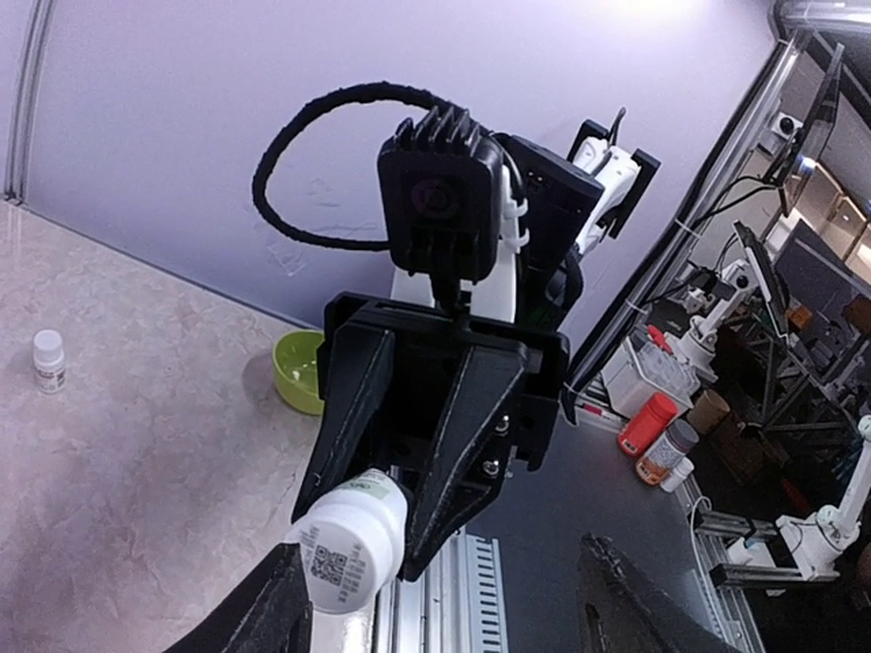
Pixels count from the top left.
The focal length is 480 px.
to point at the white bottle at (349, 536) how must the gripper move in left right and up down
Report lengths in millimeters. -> left: 21, then up: 2
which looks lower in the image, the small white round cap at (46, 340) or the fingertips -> the fingertips
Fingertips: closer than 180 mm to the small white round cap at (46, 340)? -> no
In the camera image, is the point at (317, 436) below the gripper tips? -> no
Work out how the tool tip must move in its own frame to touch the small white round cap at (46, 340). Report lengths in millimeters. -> left: 363, then down: 76, then forward: 244
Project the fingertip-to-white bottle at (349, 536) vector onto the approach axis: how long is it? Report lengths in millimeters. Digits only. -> 6
